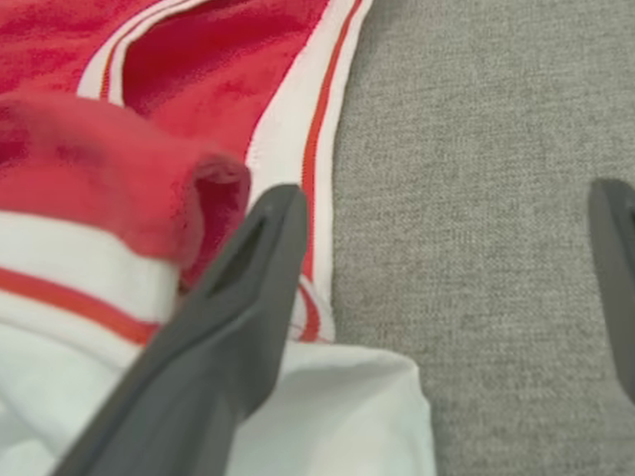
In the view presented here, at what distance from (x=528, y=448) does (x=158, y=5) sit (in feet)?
0.55

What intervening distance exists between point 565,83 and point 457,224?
5.1 centimetres

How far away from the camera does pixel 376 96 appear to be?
0.20 meters

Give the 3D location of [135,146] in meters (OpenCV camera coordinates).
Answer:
(-0.030, -0.015, 0.122)

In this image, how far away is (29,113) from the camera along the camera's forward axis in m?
0.13

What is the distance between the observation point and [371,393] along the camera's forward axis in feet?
0.46

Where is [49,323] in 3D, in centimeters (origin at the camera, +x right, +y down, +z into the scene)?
(-4.1, 1.3, 12.0)

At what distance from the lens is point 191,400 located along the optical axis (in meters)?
0.08

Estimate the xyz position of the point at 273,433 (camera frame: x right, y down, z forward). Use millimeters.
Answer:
(-8, 36, 140)

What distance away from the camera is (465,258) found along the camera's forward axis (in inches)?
6.10

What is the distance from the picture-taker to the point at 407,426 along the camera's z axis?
0.442 feet

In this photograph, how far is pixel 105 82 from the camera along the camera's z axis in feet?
0.68

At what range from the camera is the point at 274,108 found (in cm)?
19.9

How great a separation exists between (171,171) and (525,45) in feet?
0.38

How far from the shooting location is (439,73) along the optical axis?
0.19 m
